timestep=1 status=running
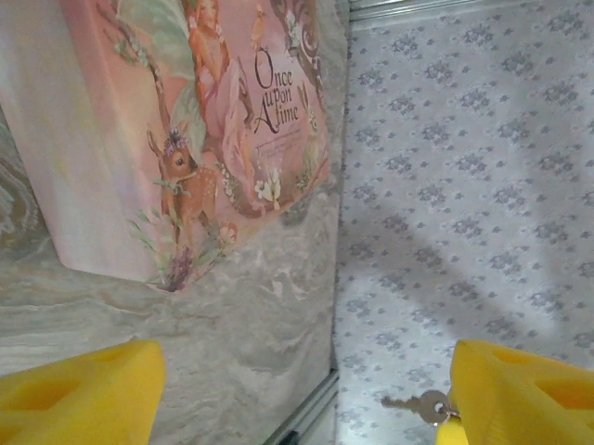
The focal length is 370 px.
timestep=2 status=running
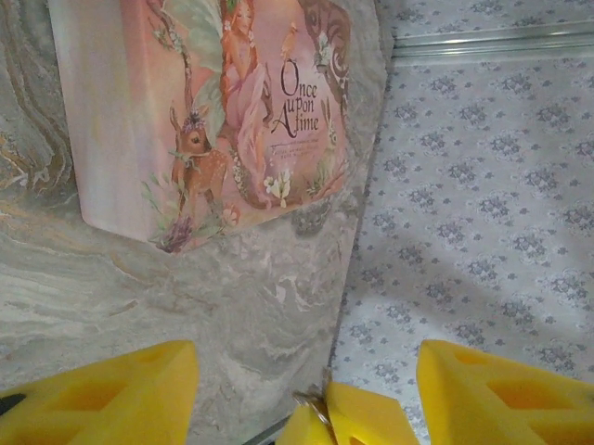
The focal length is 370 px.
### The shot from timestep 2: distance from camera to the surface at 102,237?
26.3 cm or so.

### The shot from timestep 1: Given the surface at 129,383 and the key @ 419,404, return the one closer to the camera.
I'd say the surface at 129,383.

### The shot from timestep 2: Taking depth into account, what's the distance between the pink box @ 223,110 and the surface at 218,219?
They're about 6.9 cm apart.

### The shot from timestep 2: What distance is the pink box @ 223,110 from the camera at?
22.8 cm.

